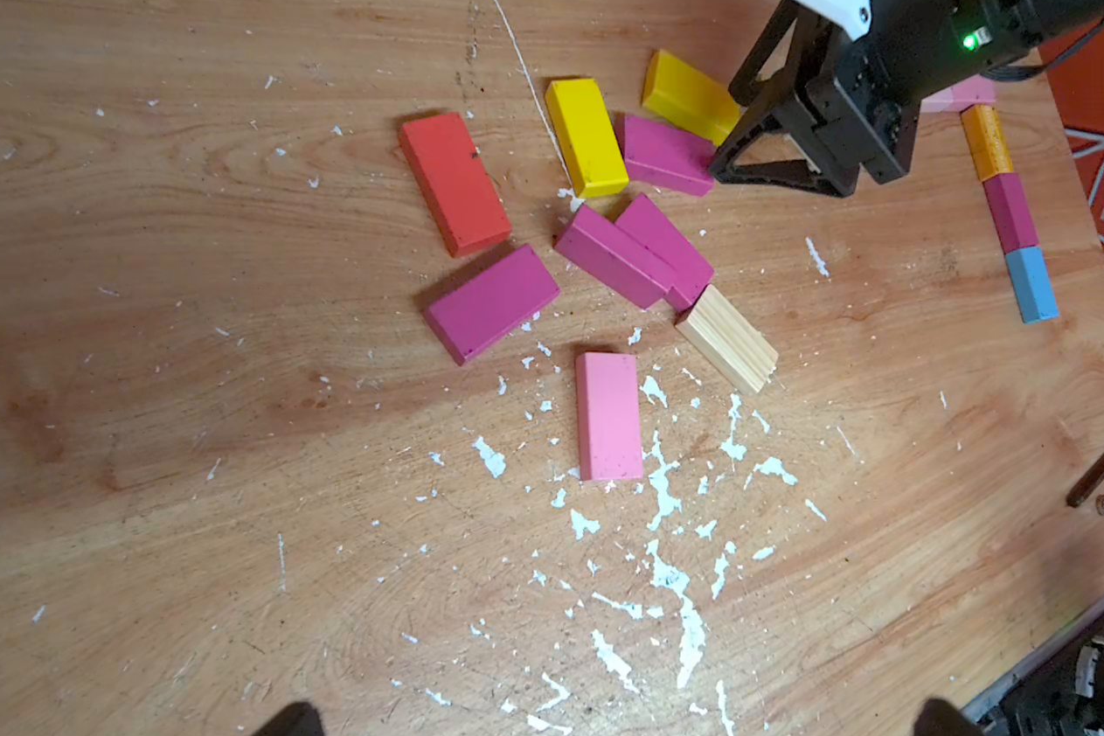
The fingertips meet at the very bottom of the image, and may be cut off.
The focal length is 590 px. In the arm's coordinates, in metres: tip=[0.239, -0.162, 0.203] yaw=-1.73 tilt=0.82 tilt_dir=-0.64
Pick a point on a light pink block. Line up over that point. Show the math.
Light pink block: pixel (610, 418)
Going straight down, the gripper lands at: (431, 618)
Gap right in the image ≈ 0.078 m
Gap up in the image ≈ 0.087 m
Image right, in the arm's axes = (cos(yaw), sin(yaw)) = (cos(-1.73), sin(-1.73)) = (-0.159, -0.987)
Image up, in the arm's axes = (-sin(yaw), cos(yaw)) = (0.987, -0.159)
Move = gap right × image right + gap up × image up = 0.078 × (-0.159, -0.987) + 0.087 × (0.987, -0.159) = (0.073, -0.091) m
Goal = tip + move = (0.239, -0.162) + (0.073, -0.091) = (0.312, -0.253) m
Distance to move = √(0.073² + (-0.091)²) = 0.117 m
Lined up before the move (within 0.02 m)? 0.117 ≥ 0.02, so no
